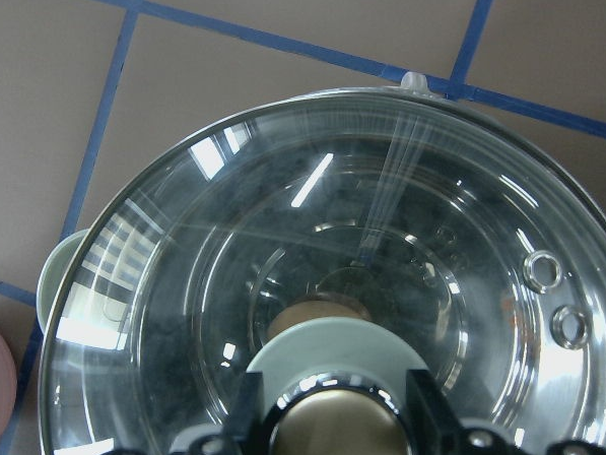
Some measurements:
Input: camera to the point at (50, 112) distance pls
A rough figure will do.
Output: 36 cm
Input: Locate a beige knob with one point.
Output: (336, 427)
